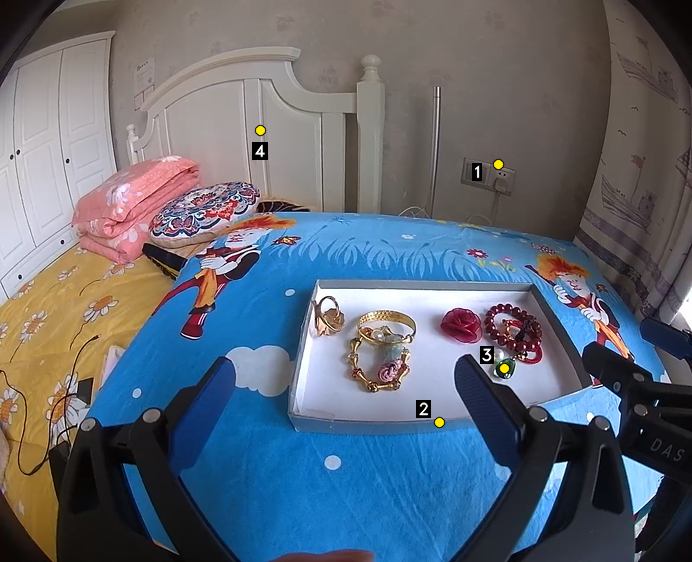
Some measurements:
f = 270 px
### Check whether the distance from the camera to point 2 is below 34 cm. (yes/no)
Yes.

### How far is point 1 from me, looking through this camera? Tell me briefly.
Point 1 sits about 68.2 cm away.

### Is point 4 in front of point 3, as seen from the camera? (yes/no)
No.

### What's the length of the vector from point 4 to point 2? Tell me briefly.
It comes to 102.8 cm.

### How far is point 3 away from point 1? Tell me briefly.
That's roughly 72.8 cm.

